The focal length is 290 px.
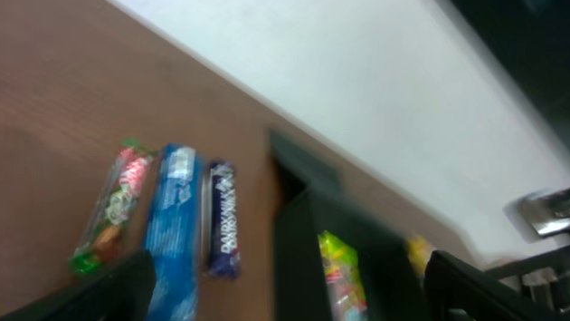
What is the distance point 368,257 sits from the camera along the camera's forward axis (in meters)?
0.46

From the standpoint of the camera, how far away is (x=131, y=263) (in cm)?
8.4

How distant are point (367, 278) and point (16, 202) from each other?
1.375 ft

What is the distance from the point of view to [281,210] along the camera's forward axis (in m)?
0.38

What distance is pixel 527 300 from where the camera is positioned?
0.06 m

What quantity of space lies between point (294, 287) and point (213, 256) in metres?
0.09

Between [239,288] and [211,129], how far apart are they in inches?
9.40

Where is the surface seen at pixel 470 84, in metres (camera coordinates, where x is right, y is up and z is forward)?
(0.427, 0.174, 0.669)

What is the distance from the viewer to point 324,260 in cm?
28.3

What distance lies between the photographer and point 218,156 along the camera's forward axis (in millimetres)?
411

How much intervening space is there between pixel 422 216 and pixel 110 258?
32.84 inches

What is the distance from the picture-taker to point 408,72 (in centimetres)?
63.9

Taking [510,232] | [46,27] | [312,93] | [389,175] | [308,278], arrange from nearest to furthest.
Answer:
1. [308,278]
2. [46,27]
3. [312,93]
4. [389,175]
5. [510,232]

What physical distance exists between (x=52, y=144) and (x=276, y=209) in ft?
0.87

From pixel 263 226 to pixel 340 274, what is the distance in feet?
0.40

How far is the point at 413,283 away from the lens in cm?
39.4

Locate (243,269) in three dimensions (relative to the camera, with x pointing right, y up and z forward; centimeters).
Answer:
(-4.4, -11.6, 31.3)

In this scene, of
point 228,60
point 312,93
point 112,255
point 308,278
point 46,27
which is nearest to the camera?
point 112,255

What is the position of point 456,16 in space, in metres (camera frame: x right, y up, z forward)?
(0.340, 0.285, 0.575)

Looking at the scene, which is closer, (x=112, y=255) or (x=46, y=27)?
(x=112, y=255)

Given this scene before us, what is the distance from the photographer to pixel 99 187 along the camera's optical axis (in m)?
0.27

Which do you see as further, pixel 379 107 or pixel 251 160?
pixel 379 107

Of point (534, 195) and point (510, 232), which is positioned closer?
point (534, 195)
